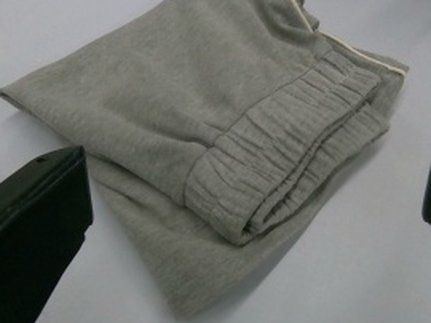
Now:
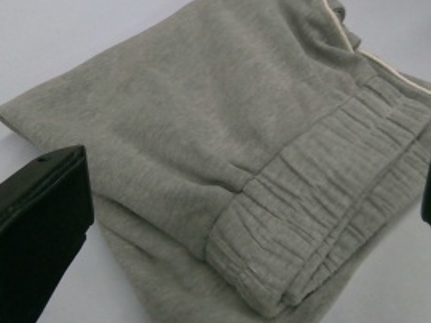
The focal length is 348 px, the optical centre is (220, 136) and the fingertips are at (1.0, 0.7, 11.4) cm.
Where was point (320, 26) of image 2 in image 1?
[282, 10]
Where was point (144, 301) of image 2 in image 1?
[133, 237]
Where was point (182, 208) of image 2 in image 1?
[163, 160]
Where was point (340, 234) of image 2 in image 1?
[299, 178]
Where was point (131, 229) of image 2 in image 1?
[121, 182]
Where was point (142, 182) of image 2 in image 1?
[129, 140]
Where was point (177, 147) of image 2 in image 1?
[159, 113]
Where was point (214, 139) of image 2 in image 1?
[191, 106]
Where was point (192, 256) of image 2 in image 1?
[174, 203]
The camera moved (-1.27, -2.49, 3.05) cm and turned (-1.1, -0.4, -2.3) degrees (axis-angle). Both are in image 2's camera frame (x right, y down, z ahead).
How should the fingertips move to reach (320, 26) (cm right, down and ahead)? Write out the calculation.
Same point in image 1: (282, 10)
Lens distortion: small
With the camera's turn undone = (282, 10) rotated by (1.1, 0.4, 2.3) degrees = (290, 5)
Shift in x = 290 − 320 = -30 px
Pixels from centre = 290 − 220 = 70 px
Depth = (focal length × move right − pixels from centre × move ahead) / shift = (348 × (-1.27) − 70 × 3.05) / (-30) = (-441.96 − 213.5) / (-30) = -655.46 / (-30) = 21.8 cm
Right of the camera = (x − centre x) × depth / focal length = (320 − 220) × 21.8 / 348 = 6.3 cm
Down from the camera = (y − centre y) × depth / focal length = (26 − 136) × 21.8 / 348 = -6.9 cm
From the fingertips = (right, down, depth) − fingertips = (6.3, -6.9, 21.8) − (1.0, 0.7, 11.4) = (5.3, -7.6, 10.4) cm
Would closing now pinch that exact spot? no
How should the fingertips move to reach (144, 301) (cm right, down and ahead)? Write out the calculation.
Same point in image 1: (133, 237)
Lens distortion: small
With the camera's turn undone = (133, 237) rotated by (1.1, 0.4, 2.3) degrees = (132, 226)
Shift in y = 226 − 301 = -75 px
Pixels from centre = 226 − 136 = 90 px
Depth = (focal length × move down − pixels from centre × move ahead) / shift = (348 × (-2.49) − 90 × 3.05) / (-75) = (-866.52 − 274.5) / (-75) = -1141.02 / (-75) = 15.2 cm
Right of the camera = (x − centre x) × depth / focal length = (144 − 220) × 15.2 / 348 = -3.3 cm
Down from the camera = (y − centre y) × depth / focal length = (301 − 136) × 15.2 / 348 = 7.2 cm
From the fingertips = (right, down, depth) − fingertips = (-3.3, 7.2, 15.2) − (1.0, 0.7, 11.4) = (-4.3, 6.5, 3.8) cm
Would closing now pinch that exact spot? no
